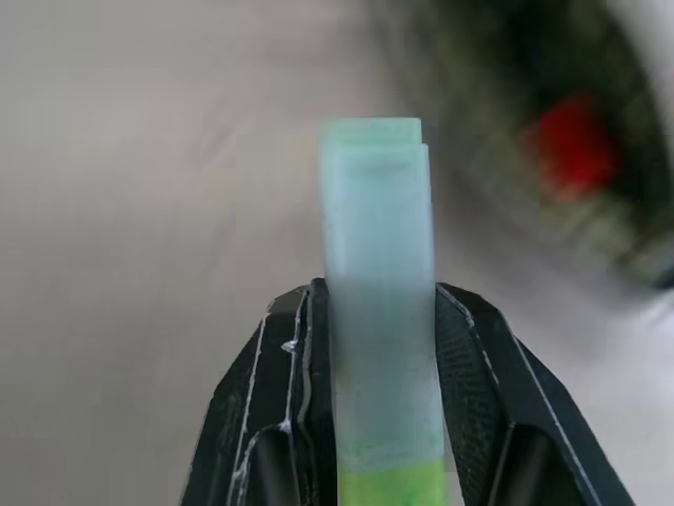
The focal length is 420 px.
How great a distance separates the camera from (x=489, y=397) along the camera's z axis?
0.061 metres

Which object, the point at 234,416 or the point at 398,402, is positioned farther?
the point at 398,402

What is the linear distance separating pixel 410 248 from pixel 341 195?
0.019 metres

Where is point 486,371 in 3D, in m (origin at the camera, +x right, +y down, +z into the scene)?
(0.024, 0.018, 0.063)

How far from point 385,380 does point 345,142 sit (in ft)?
0.170

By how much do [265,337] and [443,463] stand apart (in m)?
0.055

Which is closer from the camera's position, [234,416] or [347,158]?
[234,416]

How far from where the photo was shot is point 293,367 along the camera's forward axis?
6.4 centimetres

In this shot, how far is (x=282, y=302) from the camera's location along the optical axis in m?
0.079

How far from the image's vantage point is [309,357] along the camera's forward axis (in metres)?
0.066

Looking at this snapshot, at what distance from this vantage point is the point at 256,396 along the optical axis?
0.199 feet

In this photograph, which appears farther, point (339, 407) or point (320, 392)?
point (339, 407)

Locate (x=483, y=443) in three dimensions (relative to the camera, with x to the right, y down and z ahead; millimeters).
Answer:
(23, 29, 62)

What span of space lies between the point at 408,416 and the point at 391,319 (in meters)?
0.022

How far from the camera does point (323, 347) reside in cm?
6.9

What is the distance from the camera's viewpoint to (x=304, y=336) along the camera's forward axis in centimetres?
7.0

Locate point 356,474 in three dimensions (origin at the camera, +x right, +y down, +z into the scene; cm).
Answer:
(0.5, 4.8, 9.0)

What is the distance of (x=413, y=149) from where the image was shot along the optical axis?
9.3cm

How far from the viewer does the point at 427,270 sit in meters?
0.092

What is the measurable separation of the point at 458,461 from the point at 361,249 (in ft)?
0.144

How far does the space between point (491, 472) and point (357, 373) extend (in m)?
0.034
